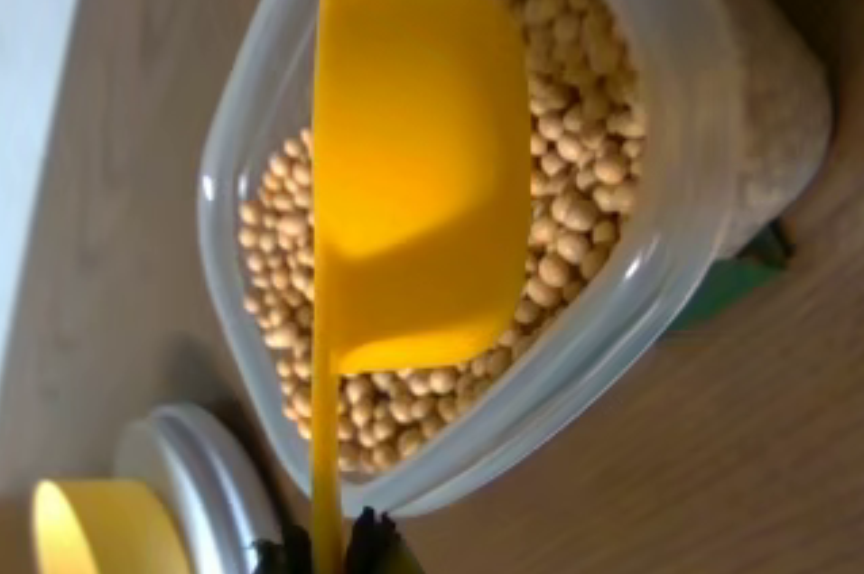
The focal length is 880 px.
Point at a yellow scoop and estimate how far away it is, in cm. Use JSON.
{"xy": [418, 44], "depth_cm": 11.9}
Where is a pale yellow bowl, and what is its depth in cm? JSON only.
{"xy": [112, 556], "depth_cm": 38.1}
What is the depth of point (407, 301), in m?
0.12
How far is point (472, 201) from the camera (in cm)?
11.6
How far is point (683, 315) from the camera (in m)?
0.21
